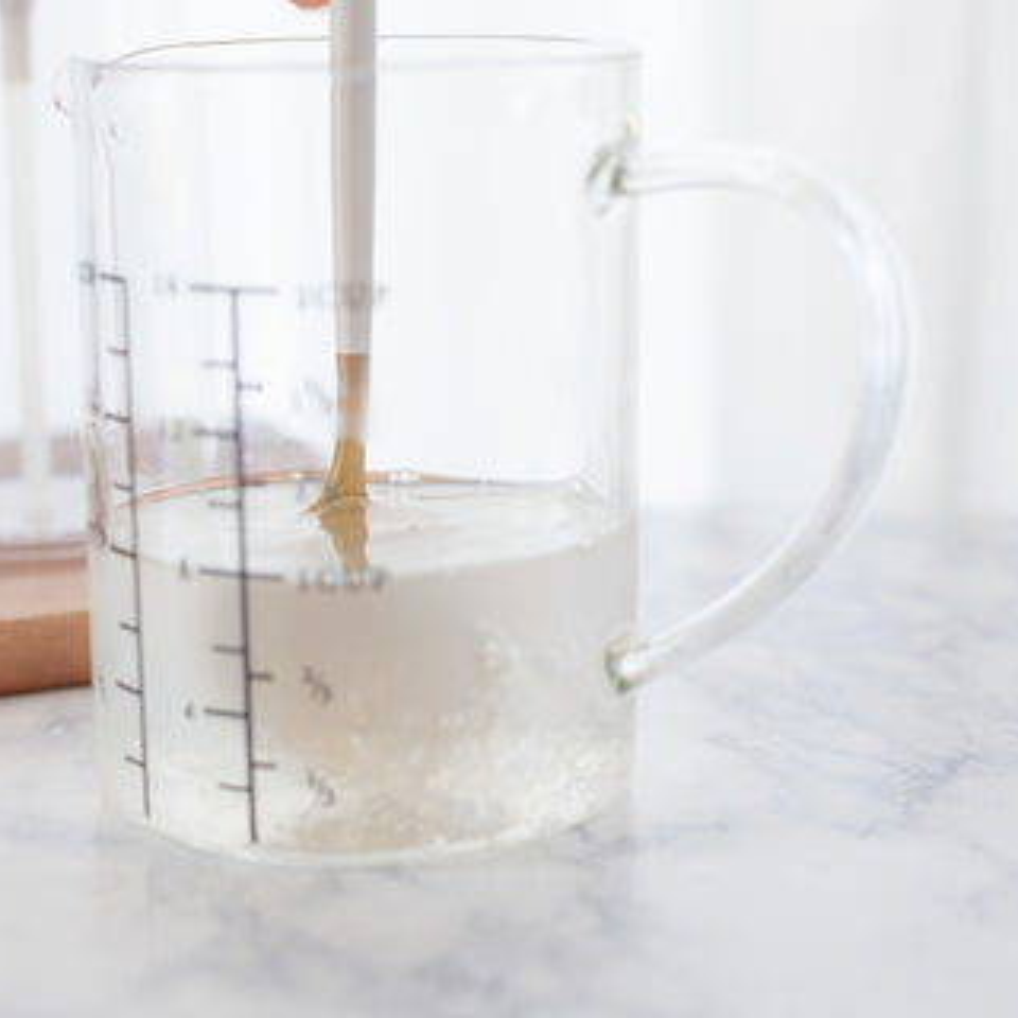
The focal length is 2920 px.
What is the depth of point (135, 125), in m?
0.49
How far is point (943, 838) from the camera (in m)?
0.53
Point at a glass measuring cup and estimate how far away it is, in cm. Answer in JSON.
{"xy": [453, 440], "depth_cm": 50.0}
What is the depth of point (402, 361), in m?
0.49
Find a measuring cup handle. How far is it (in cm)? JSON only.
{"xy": [873, 376], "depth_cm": 48.8}
